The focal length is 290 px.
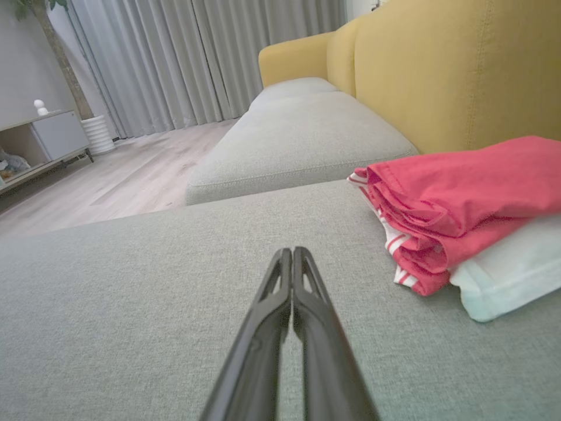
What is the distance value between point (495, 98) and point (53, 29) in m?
3.670

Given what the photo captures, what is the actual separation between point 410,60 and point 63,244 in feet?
2.622

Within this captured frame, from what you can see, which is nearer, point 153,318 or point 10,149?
point 153,318

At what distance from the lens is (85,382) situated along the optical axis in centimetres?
18.5

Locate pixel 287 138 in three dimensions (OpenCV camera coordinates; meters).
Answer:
(0.019, -0.178, 0.734)

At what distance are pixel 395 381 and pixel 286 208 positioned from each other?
238 mm

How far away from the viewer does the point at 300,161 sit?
638 mm

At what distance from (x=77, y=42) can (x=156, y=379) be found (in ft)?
14.175

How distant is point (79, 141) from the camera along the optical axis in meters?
2.660

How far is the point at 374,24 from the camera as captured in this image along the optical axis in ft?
3.457

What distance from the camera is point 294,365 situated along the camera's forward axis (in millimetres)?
169

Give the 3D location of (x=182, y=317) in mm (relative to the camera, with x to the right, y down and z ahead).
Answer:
(-76, 83, 218)

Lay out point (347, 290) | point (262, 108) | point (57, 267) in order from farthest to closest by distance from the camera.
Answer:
point (262, 108), point (57, 267), point (347, 290)

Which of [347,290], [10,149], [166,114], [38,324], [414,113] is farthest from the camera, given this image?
[166,114]

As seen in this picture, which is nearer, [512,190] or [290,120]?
[512,190]

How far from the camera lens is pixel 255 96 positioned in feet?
11.537

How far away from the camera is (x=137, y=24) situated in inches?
128.28

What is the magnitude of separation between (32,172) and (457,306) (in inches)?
110.46

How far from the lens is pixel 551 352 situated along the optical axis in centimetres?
15.0

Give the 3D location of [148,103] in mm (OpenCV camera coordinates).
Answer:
(-1586, -1282, 3603)

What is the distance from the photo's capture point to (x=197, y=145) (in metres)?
2.644

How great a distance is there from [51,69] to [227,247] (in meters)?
3.679

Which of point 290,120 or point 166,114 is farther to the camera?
point 166,114
